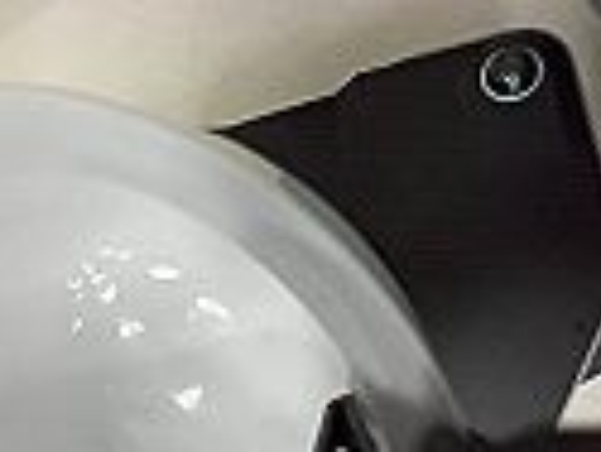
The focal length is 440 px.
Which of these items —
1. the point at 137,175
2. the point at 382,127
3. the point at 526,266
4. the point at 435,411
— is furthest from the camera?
the point at 382,127

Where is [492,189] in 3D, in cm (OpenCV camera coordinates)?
(17.5, -3.3, 39.0)

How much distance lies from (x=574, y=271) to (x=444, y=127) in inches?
6.81

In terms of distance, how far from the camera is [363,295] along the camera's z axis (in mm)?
137

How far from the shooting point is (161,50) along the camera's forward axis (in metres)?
0.97

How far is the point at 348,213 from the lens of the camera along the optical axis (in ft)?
1.44

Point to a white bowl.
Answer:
(117, 300)

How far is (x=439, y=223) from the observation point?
1.322 ft

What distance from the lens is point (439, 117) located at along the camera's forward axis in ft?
1.39

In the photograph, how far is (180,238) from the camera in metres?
0.17

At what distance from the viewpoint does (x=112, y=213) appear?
17.0 centimetres

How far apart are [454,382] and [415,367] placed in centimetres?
27.9

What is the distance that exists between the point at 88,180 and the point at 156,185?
28 millimetres

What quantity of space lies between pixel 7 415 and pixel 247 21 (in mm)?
872

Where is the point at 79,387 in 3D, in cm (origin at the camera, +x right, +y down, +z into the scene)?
(-8.4, 6.2, 16.9)

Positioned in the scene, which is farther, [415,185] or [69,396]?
[415,185]

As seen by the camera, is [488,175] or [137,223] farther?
[488,175]

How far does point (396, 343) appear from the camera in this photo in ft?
0.44
